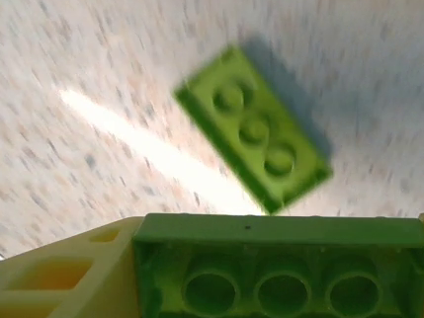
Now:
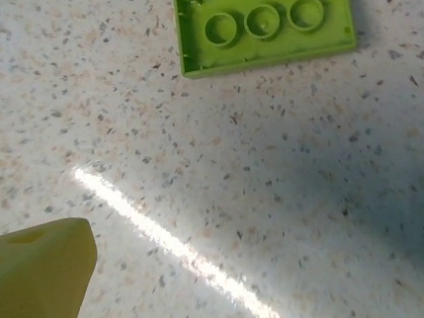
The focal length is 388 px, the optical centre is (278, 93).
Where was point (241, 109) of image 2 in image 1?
[391, 20]
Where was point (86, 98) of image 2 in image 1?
[222, 12]
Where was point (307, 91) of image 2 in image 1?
out of view
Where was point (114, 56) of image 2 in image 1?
out of view
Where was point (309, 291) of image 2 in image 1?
out of view
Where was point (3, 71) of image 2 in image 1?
out of view
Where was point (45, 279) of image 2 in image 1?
on the gripper
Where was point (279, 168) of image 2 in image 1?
out of view
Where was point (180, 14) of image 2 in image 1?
out of view
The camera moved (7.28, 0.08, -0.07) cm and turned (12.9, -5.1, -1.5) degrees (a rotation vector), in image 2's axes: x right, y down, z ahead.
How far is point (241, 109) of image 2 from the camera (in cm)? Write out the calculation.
In image 1: (391, 20)
Lens distortion: small
Corrected for the turn = (391, 20) rotated by (-12.9, 5.1, 1.5) degrees = (428, 111)
Shift in x = 428 - 241 = 187 px
Pixels from centre = 428 - 278 = 150 px
Depth = (focal length * move right - pixels from centre * move ahead) / shift = (388 * 7.28 - 150 * (-0.07)) / 187 = (2824.64 - (-10.5)) / 187 = 2835.14 / 187 = 15.2 cm
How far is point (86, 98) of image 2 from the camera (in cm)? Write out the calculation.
In image 1: (222, 12)
Lens distortion: small
Corrected for the turn = (222, 12) rotated by (-12.9, 5.1, 1.5) degrees = (259, 100)
Shift in x = 259 - 86 = 173 px
Pixels from centre = 259 - 278 = -19 px
Depth = (focal length * move right - pixels from centre * move ahead) / shift = (388 * 7.28 - (-19) * (-0.07)) / 173 = (2824.64 - 1.33) / 173 = 2823.31 / 173 = 16.3 cm
